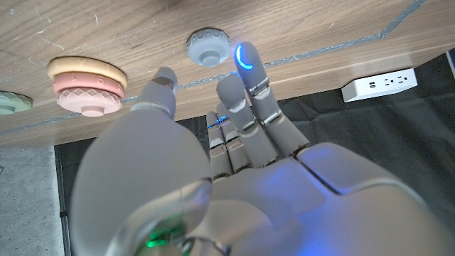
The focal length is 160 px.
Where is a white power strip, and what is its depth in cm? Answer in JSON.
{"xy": [387, 84], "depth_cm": 41.6}
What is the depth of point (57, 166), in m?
0.790
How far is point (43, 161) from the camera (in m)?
0.757
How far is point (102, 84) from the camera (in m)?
0.220
